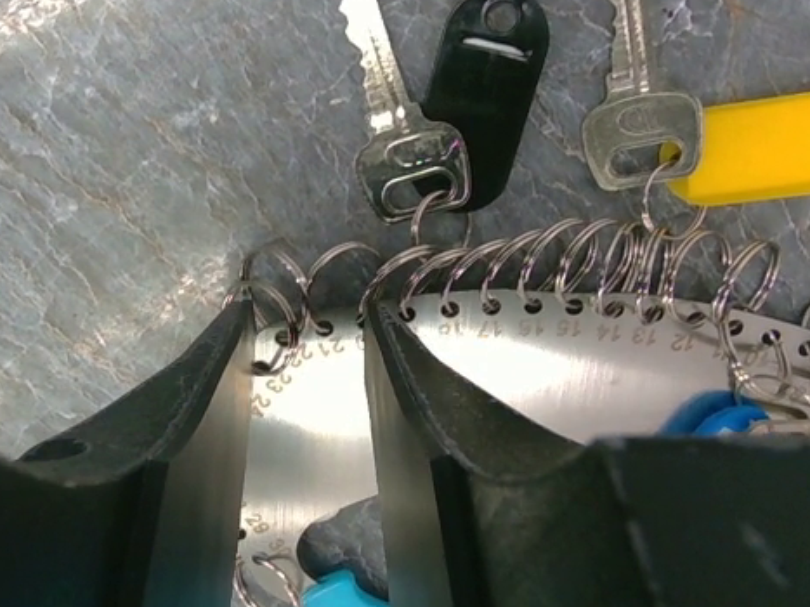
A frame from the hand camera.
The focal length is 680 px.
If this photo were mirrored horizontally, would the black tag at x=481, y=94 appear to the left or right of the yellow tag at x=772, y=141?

Right.

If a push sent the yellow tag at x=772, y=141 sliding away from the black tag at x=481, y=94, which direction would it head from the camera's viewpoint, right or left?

Right.

